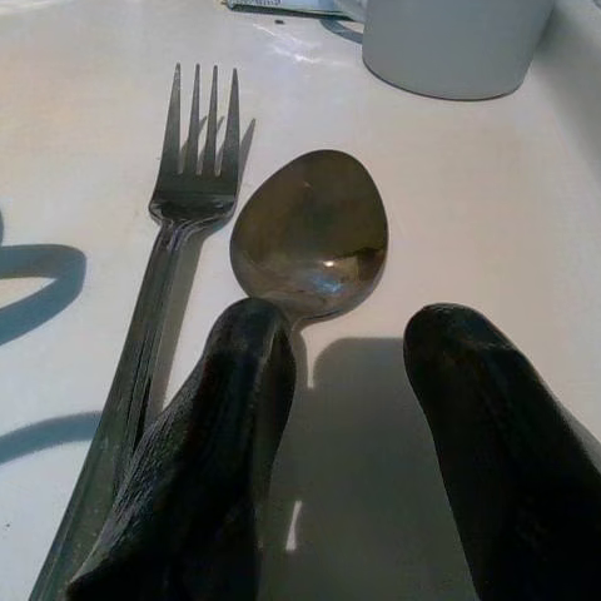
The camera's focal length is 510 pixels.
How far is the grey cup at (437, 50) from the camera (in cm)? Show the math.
Real span ≈ 7.2 cm
Endpoints: (362, 50), (535, 50)
Span in pixels = 535 − 362 = 173 px
Distance = focal length × real span ÷ span in pixels = 510 × 7.2 ÷ 173 = 21.2 cm
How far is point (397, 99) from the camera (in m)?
0.210
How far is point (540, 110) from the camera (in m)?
0.206
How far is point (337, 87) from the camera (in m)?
0.214
